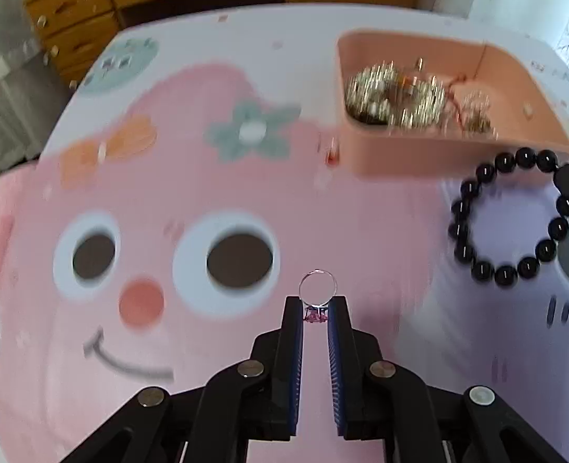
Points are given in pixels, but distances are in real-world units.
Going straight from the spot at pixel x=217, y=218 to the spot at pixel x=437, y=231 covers 14.3 cm.
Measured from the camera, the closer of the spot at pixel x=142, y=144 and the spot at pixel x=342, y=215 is the spot at pixel x=342, y=215.
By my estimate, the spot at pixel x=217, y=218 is 20.6 cm from the camera.
